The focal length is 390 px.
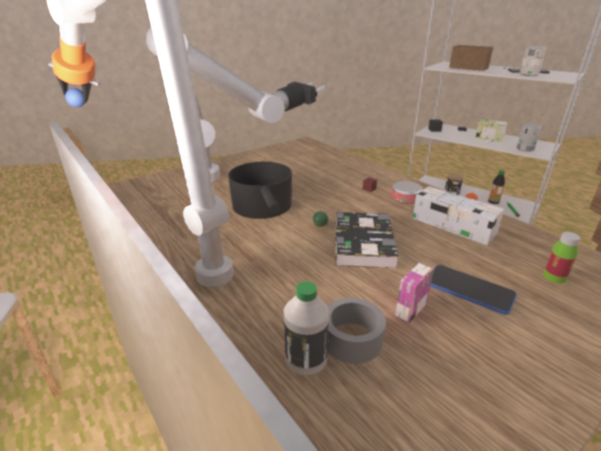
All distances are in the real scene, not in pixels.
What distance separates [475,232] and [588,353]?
0.346 meters

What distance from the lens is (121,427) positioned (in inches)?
52.01

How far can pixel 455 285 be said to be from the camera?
774 mm

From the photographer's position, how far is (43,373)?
4.447 feet

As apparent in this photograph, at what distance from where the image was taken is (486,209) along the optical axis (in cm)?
91.3

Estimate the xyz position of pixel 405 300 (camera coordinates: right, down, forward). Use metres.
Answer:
(0.182, 0.129, 0.681)

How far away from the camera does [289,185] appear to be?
1.034 metres

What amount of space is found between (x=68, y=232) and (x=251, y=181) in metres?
1.826

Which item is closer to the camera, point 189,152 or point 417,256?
point 189,152

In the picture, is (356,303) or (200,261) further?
(200,261)

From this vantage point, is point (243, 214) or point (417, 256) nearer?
point (417, 256)

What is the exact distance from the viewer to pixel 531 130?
1.721 m

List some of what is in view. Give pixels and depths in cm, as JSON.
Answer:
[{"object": "phone", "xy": [473, 289], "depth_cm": 76.2}, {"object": "box", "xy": [413, 292], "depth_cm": 66.2}]

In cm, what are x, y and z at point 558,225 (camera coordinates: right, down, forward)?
(161.3, 0.3, 245.8)

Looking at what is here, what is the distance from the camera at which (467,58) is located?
1.785 metres

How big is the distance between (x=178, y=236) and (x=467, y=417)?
70.9cm

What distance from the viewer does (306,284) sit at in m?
0.566

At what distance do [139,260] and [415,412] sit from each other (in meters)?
0.444
